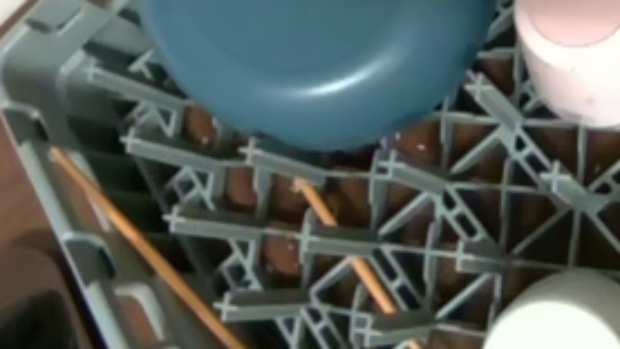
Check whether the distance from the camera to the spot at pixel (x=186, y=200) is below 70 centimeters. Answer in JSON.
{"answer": true}
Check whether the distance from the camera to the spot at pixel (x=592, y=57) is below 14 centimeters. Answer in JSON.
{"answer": false}
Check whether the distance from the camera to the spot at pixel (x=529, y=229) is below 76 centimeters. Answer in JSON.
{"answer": true}
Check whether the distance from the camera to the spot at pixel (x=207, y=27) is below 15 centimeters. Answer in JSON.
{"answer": false}
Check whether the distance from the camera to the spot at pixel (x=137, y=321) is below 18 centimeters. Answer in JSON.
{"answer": false}
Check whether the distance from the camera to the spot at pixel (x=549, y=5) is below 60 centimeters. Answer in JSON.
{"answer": true}
